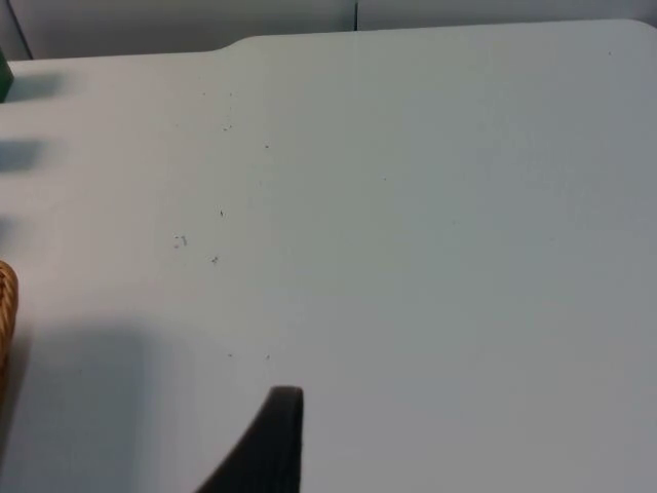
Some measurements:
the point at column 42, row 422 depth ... 0.423 m.
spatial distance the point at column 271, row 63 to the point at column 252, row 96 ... 0.066 m.
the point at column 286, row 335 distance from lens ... 0.464 m.
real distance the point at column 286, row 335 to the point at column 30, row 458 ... 0.186 m.
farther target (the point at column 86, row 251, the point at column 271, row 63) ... The point at column 271, row 63.
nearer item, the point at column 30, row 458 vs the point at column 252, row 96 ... The point at column 30, row 458.
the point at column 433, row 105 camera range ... 0.650 m.
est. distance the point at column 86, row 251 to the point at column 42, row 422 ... 0.157 m.
